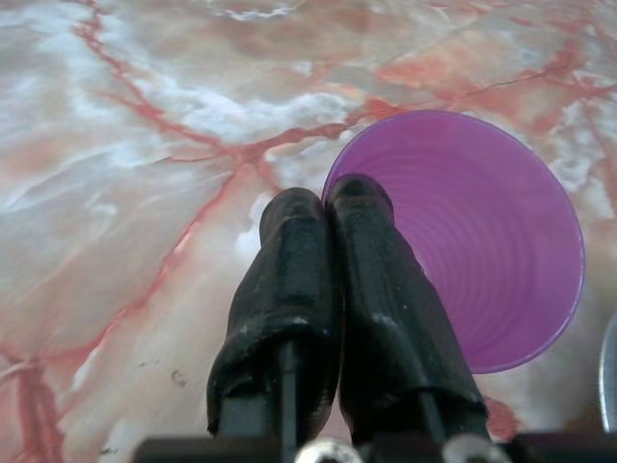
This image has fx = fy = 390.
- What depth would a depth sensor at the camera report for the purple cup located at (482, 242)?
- 134mm.
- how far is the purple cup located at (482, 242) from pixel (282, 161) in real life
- 137mm.
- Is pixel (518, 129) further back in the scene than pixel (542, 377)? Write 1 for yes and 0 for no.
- 1
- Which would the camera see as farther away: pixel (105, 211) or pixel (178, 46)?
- Pixel (178, 46).
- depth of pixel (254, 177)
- 229mm.
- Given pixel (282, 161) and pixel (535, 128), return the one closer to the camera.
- Pixel (282, 161).
